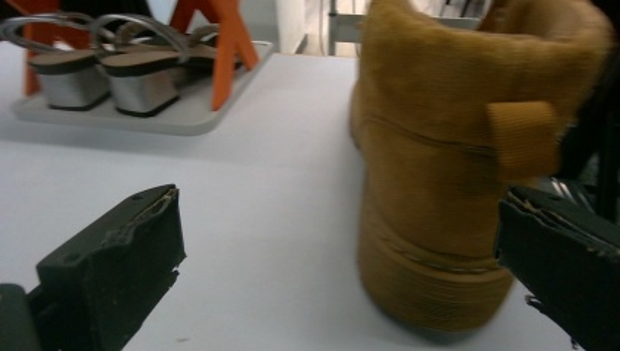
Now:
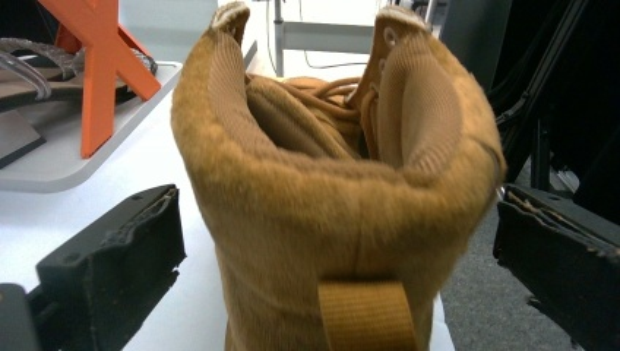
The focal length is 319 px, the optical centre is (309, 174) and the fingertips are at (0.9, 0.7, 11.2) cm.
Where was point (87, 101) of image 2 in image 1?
[217, 65]
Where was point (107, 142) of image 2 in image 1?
[227, 100]
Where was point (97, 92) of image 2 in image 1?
[223, 58]
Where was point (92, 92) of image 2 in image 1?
[221, 58]
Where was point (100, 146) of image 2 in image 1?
[223, 103]
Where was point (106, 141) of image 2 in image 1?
[226, 99]
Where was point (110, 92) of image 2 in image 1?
[230, 60]
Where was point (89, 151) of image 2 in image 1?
[217, 105]
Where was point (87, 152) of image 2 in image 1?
[216, 106]
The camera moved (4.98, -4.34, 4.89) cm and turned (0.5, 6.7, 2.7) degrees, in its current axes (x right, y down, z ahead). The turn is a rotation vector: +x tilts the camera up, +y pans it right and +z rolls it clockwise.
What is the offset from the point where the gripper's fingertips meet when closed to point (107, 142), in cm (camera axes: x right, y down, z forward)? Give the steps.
Match in image 1: (227, 100)
Lens distortion: small
With the camera's turn undone = (227, 100) rotated by (-0.5, -6.7, -2.7) degrees = (183, 105)
Parallax in x = 183 − 107 = 76 px
Pixels from centre = 183 − 309 = -126 px
Depth = (focal length × move right − pixels from centre × move ahead) ÷ parallax = (319 × 4.98 − (-126) × 4.89) ÷ 76 = (1588.62 − (-616.14)) ÷ 76 = 2204.76 ÷ 76 = 29.0 cm
Right of the camera ≈ -18.5 cm
Down from the camera ≈ -3.0 cm
Offset = (right, down, depth) − fingertips = (-18.5, -3.0, 29.0) − (0.9, 0.7, 11.2) = (-19.4, -3.7, 17.8) cm
Between the fingers? no
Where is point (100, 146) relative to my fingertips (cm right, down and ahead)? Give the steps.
Match in image 1: (223, 103)
Lens distortion: small
With the camera's turn undone = (223, 103) rotated by (-0.5, -6.7, -2.7) degrees = (178, 108)
Parallax in x = 178 − 100 = 78 px
Pixels from centre = 178 − 309 = -131 px
Depth = (focal length × move right − pixels from centre × move ahead) ÷ parallax = (319 × 4.98 − (-131) × 4.89) ÷ 78 = (1588.62 − (-640.59)) ÷ 78 = 2229.21 ÷ 78 = 28.6 cm
Right of the camera ≈ -18.9 cm
Down from the camera ≈ -2.5 cm
Offset = (right, down, depth) − fingertips = (-18.9, -2.5, 28.6) − (0.9, 0.7, 11.2) = (-19.8, -3.2, 17.4) cm
Between the fingers? no
